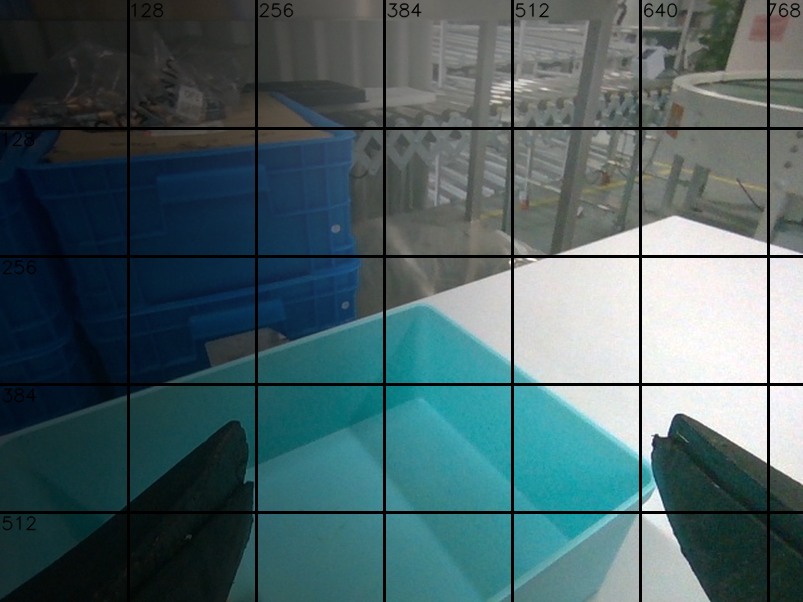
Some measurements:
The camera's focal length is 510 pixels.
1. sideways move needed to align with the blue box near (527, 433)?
Maybe 73 millimeters to the right.
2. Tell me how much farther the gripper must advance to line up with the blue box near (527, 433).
191 millimeters.
